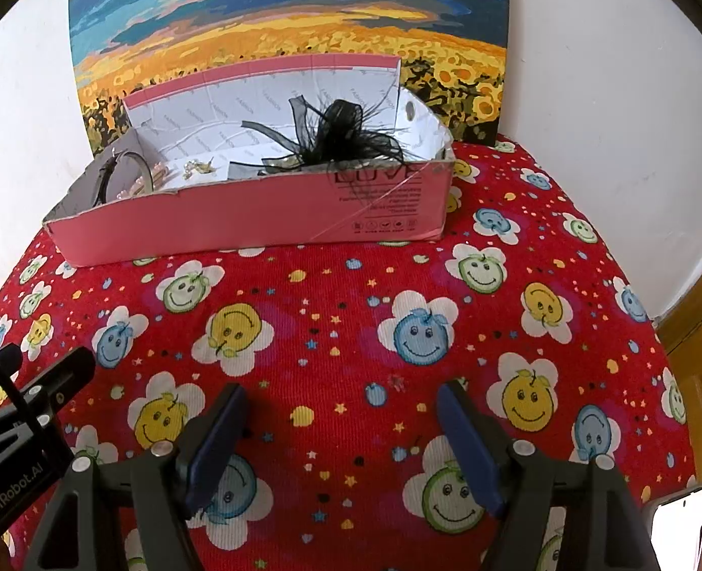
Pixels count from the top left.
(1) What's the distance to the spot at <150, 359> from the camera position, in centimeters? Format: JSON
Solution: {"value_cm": 12.5}
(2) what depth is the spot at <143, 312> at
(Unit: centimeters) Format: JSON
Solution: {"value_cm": 14.4}
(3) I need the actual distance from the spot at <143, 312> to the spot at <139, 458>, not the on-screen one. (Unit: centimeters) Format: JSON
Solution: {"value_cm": 10.9}
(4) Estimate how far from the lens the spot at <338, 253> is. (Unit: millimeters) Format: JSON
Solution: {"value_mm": 171}
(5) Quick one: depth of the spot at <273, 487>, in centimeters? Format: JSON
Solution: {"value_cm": 9.2}
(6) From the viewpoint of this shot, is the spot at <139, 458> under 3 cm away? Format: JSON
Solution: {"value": false}
